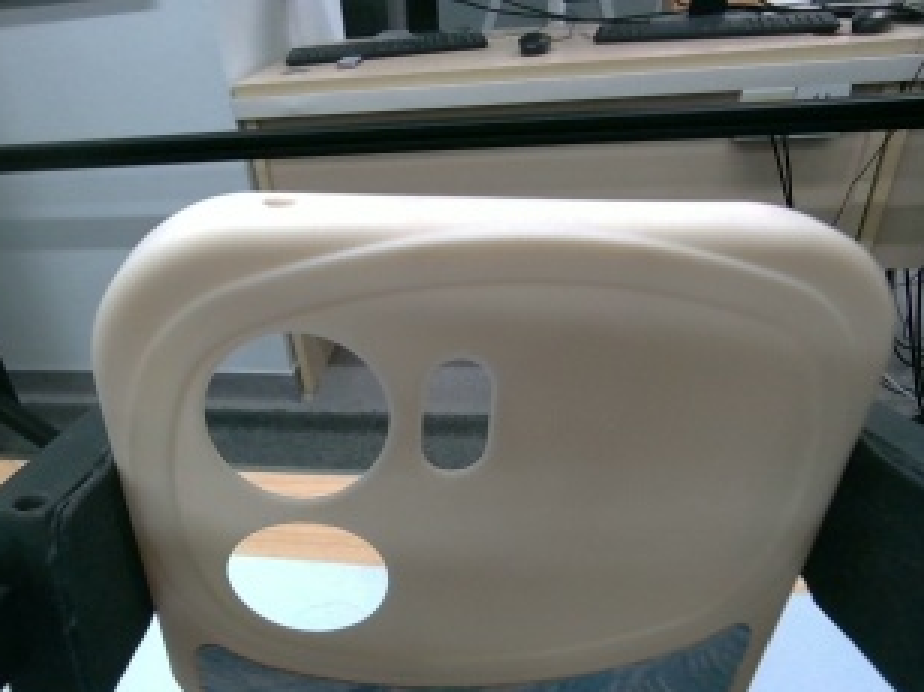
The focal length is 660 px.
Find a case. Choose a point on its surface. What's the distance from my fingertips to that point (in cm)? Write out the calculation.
Where the fingertips would meet: at (468, 398), depth ≈ 11.2 cm
Case: at (504, 497), depth ≈ 7.1 cm
Ahead = object depth − fingertip depth = 7.1 − 11.2 = -4.1 cm
Right of the fingertips ≈ 0.1 cm
Down from the fingertips ≈ 0.9 cm
Total distance = √(ahead² + right² + down²) = √((-4.1)² + 0.1² + 0.9²) = 4.2 cm
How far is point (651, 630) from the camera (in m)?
0.078
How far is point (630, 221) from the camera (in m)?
0.062
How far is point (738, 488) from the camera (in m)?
0.071
